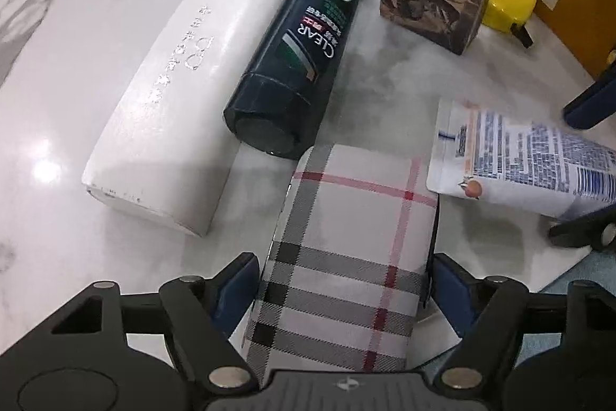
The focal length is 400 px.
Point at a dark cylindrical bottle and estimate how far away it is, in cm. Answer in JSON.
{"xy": [276, 106], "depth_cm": 15.4}
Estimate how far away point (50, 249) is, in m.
0.16
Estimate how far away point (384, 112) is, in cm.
19.6
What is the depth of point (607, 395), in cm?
4.7
